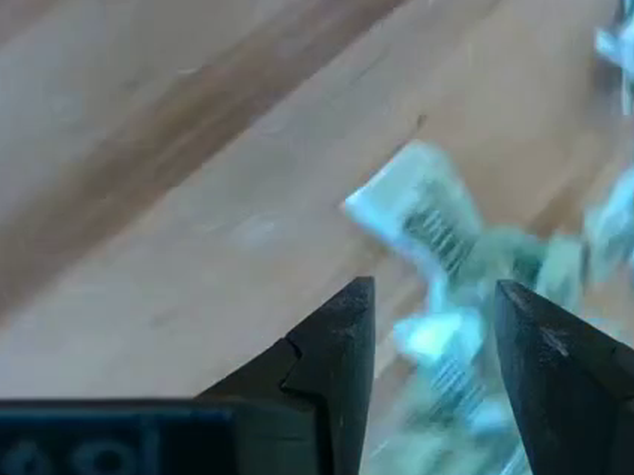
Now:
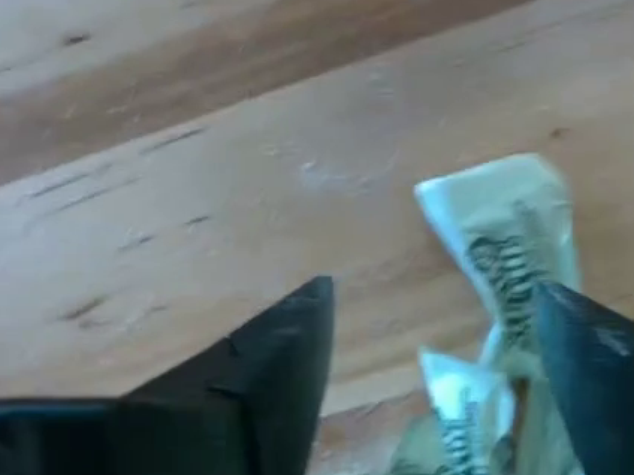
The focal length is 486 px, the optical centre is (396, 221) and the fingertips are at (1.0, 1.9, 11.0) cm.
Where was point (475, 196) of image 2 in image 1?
[392, 190]
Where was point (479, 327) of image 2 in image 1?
[422, 289]
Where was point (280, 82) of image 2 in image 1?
[191, 167]
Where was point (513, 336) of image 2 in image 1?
[452, 278]
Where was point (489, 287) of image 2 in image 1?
[427, 251]
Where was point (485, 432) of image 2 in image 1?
[459, 357]
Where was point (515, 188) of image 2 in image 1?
[416, 172]
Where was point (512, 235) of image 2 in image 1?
[426, 208]
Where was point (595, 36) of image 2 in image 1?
[422, 39]
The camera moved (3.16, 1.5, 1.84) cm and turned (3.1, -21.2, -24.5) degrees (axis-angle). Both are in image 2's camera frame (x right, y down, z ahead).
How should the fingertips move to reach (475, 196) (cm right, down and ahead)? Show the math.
Same point in image 1: (392, 190)
Lens distortion: small
With the camera's turn undone = (392, 190) rotated by (-3.1, 21.2, 24.5) degrees = (583, 256)
Shift in x = 583 - 475 = 108 px
Pixels from centre = 583 - 396 = 187 px
Depth = (focal length * move right - pixels from centre * move ahead) / shift = (486 * 3.16 - 187 * 1.84) / 108 = (1535.76 - 344.08) / 108 = 1191.68 / 108 = 11.0 cm
Right of the camera = (x - centre x) * depth / focal length = (475 - 396) * 11.0 / 486 = 1.8 cm
Down from the camera = (y - centre y) * depth / focal length = (196 - 221) * 11.0 / 486 = -0.6 cm
From the fingertips = (right, down, depth) - fingertips = (1.8, -0.6, 11.0) - (1.0, 1.9, 11.0) = (0.8, -2.5, 0.0) cm
Is that point where the fingertips would close? no
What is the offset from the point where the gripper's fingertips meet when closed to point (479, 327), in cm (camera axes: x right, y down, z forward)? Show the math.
Same point in image 1: (422, 289)
Lens distortion: small
With the camera's turn undone = (422, 289) rotated by (-3.1, 21.2, 24.5) degrees = (569, 368)
Shift in x = 569 - 479 = 90 px
Pixels from centre = 569 - 396 = 173 px
Depth = (focal length * move right - pixels from centre * move ahead) / shift = (486 * 3.16 - 173 * 1.84) / 90 = (1535.76 - 318.32) / 90 = 1217.44 / 90 = 13.5 cm
Right of the camera = (x - centre x) * depth / focal length = (479 - 396) * 13.5 / 486 = 2.3 cm
Down from the camera = (y - centre y) * depth / focal length = (327 - 221) * 13.5 / 486 = 2.9 cm
From the fingertips = (right, down, depth) - fingertips = (2.3, 2.9, 13.5) - (1.0, 1.9, 11.0) = (1.3, 1.0, 2.5) cm
Is that point where the fingertips would close? no
